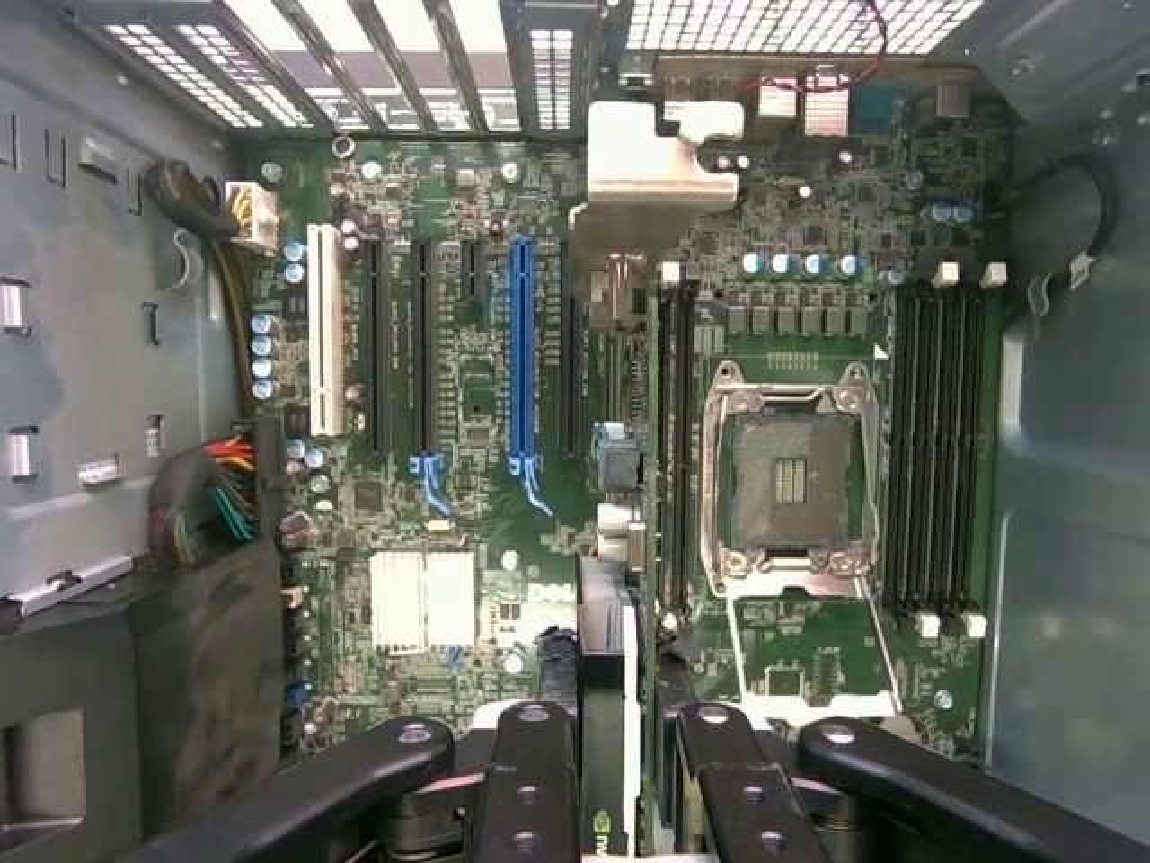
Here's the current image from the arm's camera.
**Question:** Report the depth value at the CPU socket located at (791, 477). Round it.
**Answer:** Approx. 31 centimetres

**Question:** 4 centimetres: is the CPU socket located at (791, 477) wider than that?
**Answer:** Yes

